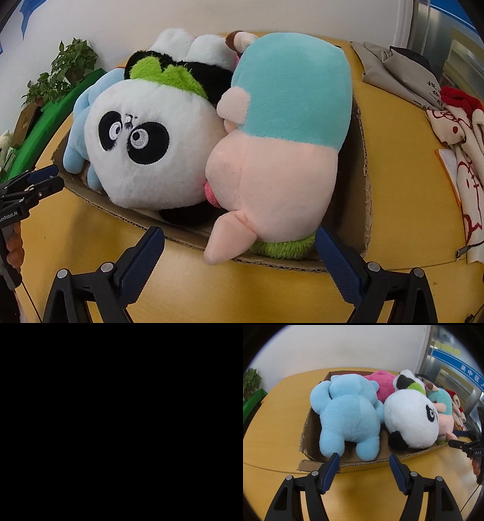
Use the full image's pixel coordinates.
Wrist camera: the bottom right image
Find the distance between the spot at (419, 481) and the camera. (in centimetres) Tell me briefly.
About 6.1 centimetres.

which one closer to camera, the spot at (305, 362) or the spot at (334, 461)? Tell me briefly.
Should be the spot at (334, 461).

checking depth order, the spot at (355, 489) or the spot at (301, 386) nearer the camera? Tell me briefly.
The spot at (355, 489) is closer to the camera.

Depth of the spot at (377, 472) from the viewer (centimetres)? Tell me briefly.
Roughly 17.7 centimetres.

